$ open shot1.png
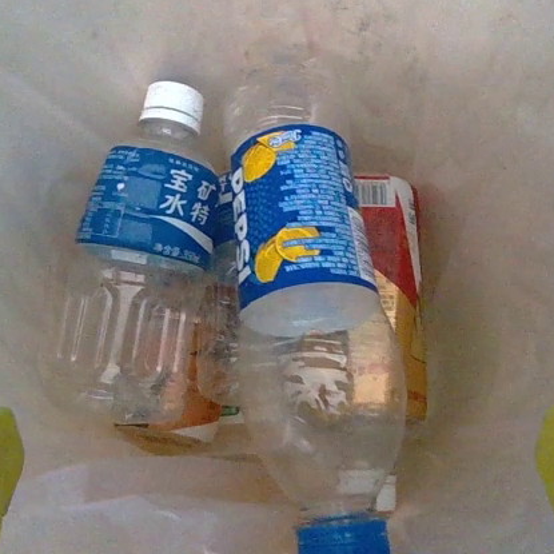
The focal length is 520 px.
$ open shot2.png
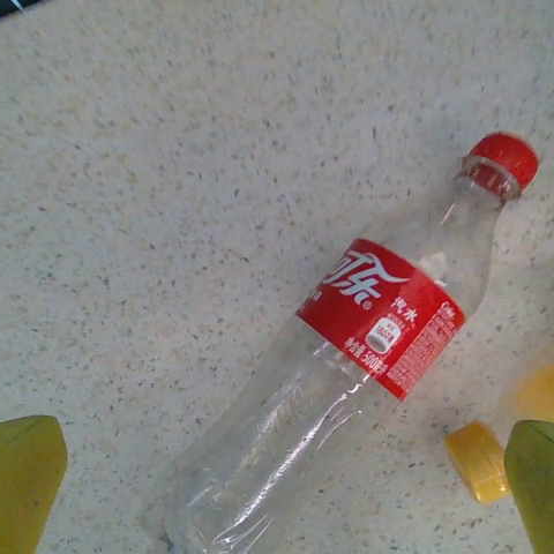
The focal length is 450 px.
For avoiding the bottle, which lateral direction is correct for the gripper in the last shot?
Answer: Left.
